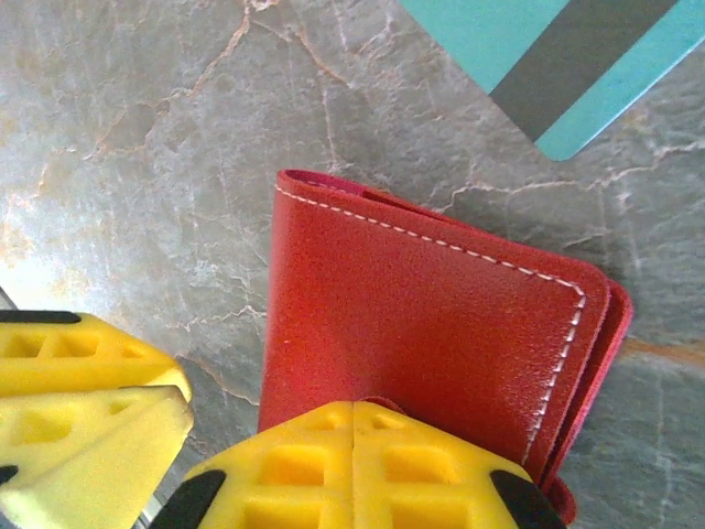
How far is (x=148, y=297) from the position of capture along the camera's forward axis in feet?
0.653

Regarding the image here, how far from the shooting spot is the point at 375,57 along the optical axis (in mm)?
94

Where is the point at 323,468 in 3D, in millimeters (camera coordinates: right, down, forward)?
(-5, 34, 70)

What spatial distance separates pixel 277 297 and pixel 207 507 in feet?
0.191

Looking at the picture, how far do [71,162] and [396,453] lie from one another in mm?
244

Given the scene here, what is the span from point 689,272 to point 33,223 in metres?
0.375

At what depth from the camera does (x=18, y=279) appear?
379 millimetres

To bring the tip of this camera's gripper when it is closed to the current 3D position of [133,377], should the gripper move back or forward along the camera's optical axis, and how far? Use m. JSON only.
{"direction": "forward", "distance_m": 0.023}

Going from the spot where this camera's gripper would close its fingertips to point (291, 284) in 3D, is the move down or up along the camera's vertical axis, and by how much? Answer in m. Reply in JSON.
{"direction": "up", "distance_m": 0.029}

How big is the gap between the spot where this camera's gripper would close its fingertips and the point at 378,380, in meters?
0.010

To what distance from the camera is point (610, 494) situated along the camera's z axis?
0.260ft

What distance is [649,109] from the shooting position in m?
0.064

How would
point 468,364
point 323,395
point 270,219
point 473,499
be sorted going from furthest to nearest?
point 270,219
point 323,395
point 468,364
point 473,499

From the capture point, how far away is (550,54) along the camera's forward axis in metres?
0.071

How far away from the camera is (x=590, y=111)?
69 millimetres

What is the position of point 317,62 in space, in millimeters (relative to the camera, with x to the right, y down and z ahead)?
(-10, -48, 105)

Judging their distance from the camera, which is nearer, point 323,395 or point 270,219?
point 323,395

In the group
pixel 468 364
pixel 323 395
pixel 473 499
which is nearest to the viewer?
pixel 473 499

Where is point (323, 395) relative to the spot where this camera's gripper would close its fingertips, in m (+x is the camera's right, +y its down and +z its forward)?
(-0.009, -0.002, 0.013)

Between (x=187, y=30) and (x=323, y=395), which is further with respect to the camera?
(x=187, y=30)

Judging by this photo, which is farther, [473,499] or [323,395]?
[323,395]

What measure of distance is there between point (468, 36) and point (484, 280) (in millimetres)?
45

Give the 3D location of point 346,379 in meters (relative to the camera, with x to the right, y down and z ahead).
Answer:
(-0.002, 0.028, 0.100)

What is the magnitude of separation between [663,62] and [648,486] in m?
0.070

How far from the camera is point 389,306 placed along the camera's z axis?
8.8 centimetres

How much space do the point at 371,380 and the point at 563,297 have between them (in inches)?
1.79

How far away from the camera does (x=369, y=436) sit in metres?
0.073
